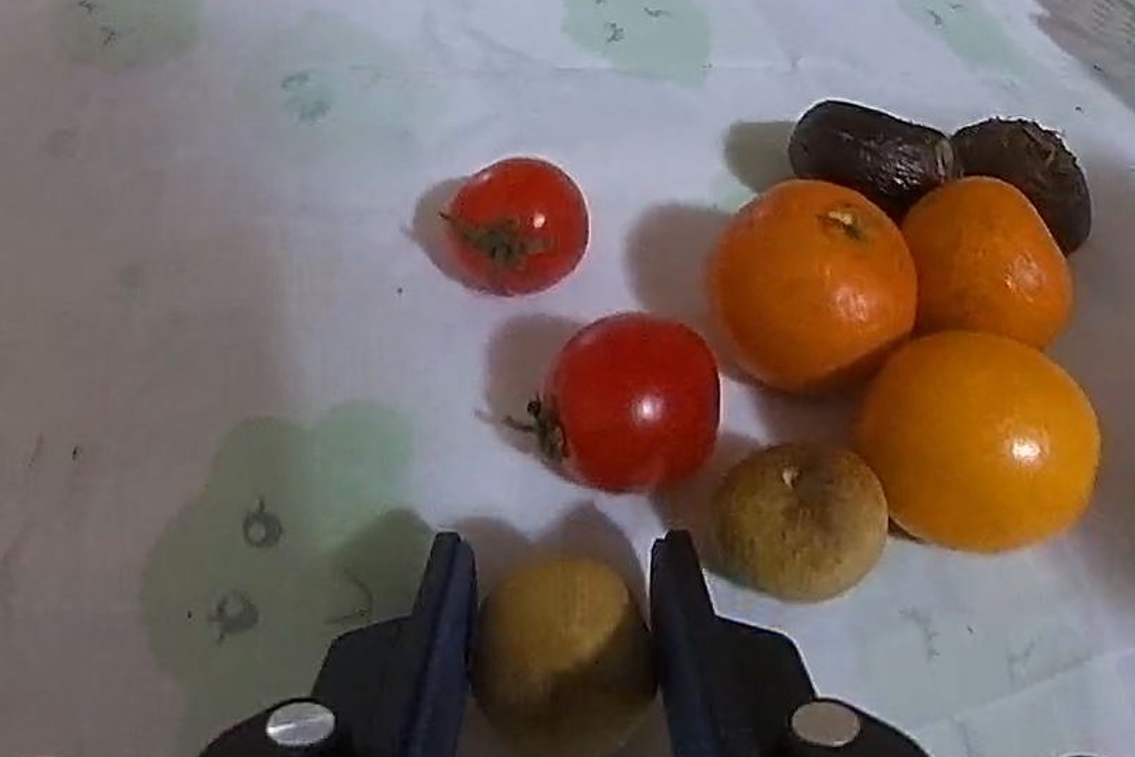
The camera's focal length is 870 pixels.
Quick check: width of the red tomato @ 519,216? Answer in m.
About 0.026m across.

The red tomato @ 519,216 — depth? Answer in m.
It's roughly 0.155m from the lens.

